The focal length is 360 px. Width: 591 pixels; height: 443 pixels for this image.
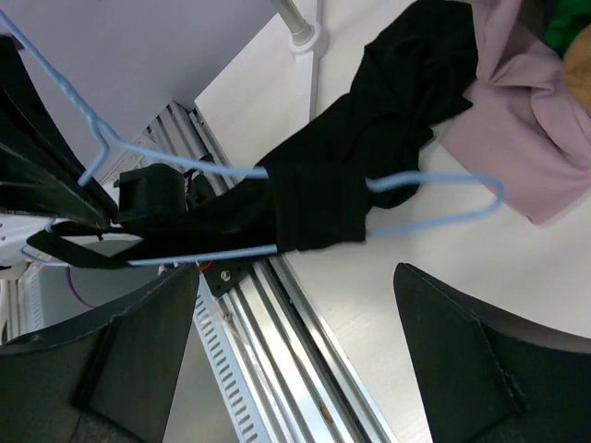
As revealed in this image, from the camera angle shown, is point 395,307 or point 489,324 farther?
point 395,307

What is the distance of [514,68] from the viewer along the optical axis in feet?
1.066

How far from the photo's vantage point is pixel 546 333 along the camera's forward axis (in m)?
0.079

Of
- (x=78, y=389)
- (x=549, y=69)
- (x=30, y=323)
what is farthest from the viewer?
(x=30, y=323)

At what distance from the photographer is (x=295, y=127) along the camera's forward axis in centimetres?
49.0

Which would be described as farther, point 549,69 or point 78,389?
point 549,69

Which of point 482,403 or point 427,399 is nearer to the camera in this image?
point 482,403

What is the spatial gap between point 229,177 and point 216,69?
0.273 meters

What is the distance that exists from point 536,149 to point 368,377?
275 mm

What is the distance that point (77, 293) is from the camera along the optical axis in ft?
2.194

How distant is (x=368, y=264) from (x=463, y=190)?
126 mm

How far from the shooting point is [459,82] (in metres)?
0.357

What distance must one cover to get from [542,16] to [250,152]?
37.8 centimetres

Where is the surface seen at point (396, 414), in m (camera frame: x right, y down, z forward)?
(0.094, 0.183, 0.347)

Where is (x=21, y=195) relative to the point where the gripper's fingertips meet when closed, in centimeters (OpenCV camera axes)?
(-18.0, -3.9, 8.5)

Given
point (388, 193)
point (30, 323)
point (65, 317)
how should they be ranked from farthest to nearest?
point (30, 323) → point (65, 317) → point (388, 193)

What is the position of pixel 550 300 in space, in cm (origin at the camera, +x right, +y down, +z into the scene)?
(21.9, 6.5, 31.2)

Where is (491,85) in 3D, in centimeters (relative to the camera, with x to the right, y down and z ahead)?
(18.2, -13.3, 33.8)

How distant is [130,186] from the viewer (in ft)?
1.382

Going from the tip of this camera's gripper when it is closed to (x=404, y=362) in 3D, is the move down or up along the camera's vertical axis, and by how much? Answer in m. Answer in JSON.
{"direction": "down", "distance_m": 0.116}

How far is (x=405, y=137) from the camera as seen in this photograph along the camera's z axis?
0.386 metres

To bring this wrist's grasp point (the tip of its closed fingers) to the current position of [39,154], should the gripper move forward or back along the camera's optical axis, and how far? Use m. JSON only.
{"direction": "forward", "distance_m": 0.065}

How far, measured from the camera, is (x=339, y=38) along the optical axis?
525mm

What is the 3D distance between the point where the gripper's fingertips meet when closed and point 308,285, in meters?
0.291

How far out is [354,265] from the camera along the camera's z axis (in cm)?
41.3

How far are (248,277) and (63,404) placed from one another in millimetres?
416

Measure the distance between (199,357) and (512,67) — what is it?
0.486m
